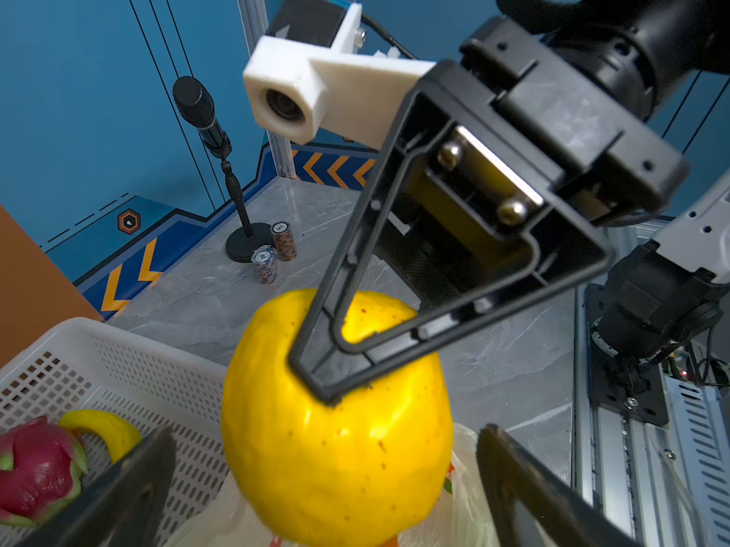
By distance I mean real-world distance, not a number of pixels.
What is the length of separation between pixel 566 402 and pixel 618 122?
0.42 metres

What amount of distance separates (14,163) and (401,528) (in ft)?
2.03

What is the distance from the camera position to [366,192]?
3.24 inches

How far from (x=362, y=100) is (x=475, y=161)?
0.07 m

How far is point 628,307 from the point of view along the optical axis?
0.38 m

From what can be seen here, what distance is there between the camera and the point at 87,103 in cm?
43.5

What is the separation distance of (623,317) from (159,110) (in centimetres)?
79.6

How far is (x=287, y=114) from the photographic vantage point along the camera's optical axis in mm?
134

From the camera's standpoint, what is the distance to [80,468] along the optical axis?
0.30 m

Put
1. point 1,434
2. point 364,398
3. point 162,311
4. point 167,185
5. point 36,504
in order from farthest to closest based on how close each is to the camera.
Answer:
point 167,185
point 162,311
point 1,434
point 36,504
point 364,398

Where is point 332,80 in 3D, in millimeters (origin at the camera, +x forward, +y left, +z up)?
(123, 14, 73)

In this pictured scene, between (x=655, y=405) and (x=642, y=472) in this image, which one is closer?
(x=642, y=472)

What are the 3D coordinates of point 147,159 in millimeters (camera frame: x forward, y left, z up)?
(542, 422, 207)

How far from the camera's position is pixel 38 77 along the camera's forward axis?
375 millimetres

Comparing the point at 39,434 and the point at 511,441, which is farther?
the point at 39,434

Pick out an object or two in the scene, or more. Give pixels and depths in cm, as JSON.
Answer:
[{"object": "yellow fruit", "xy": [336, 455], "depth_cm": 7.3}]

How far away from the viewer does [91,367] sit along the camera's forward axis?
1.314ft

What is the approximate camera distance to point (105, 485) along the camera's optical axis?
0.06 meters
